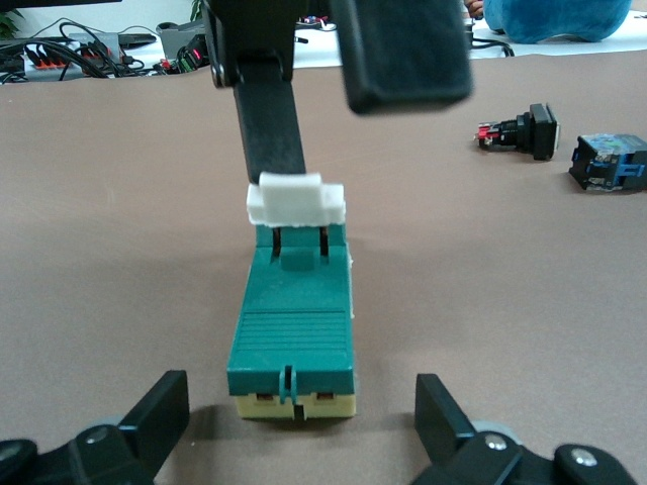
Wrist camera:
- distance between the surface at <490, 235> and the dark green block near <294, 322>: 15.2 cm.
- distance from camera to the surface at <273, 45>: 17.1 cm.
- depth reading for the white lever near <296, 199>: 16.7 cm.
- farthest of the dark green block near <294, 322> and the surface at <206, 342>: The surface at <206, 342>.
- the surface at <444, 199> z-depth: 27.9 cm.
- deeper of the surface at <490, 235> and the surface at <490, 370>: The surface at <490, 235>.
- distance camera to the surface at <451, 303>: 19.5 cm.
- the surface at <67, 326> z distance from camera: 19.2 cm.
